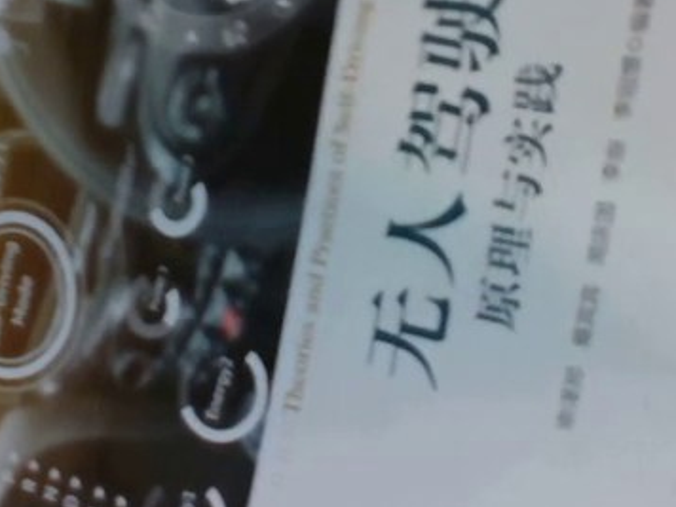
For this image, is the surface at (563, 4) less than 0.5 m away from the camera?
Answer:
yes
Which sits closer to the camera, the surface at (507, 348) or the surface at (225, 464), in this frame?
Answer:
Looks like the surface at (507, 348).
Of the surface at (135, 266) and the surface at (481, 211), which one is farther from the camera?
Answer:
The surface at (135, 266), by depth.
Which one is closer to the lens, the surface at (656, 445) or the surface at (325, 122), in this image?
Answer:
Pretty sure it's the surface at (656, 445).
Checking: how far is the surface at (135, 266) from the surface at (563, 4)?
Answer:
Around 0.107 m.
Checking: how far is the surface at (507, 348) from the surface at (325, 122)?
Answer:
It's about 0.058 m.
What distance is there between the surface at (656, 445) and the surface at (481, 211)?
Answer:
It's about 0.050 m.
